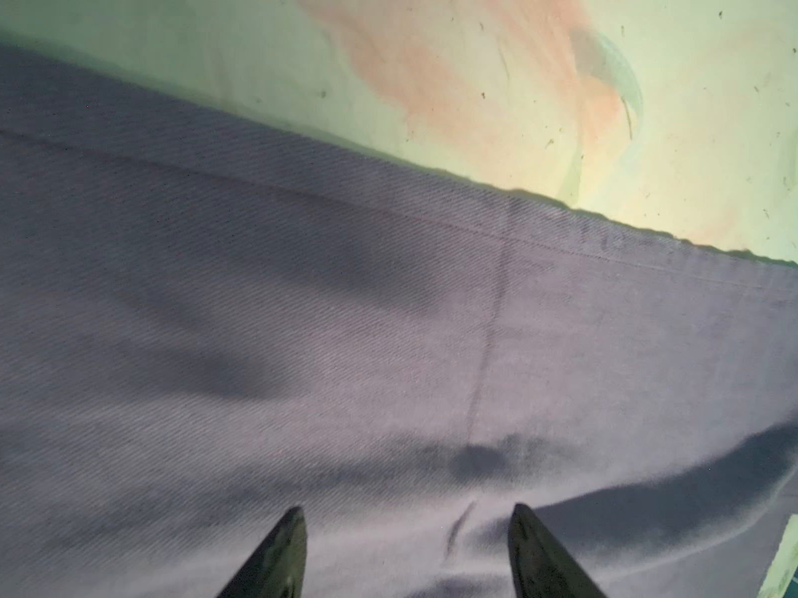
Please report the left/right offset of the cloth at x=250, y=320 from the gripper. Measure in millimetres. left: 51 millimetres
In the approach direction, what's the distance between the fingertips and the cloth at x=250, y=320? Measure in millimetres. about 39 millimetres
